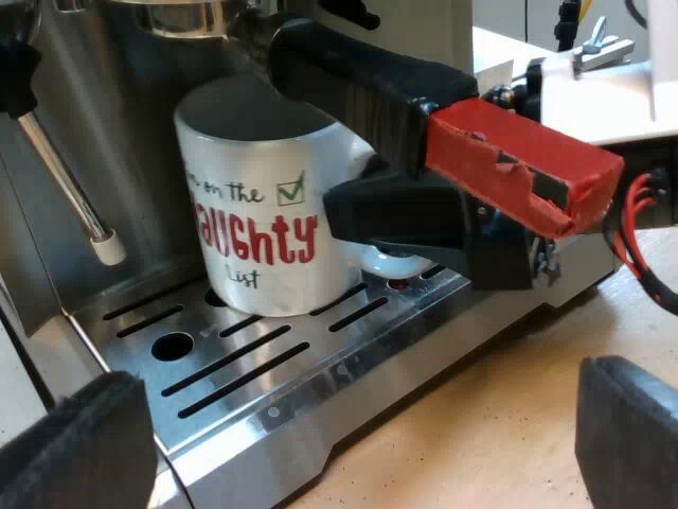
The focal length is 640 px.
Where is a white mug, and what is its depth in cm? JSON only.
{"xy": [265, 156], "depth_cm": 25.9}
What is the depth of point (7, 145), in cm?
27.4
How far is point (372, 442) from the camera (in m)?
0.324
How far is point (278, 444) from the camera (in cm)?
27.2
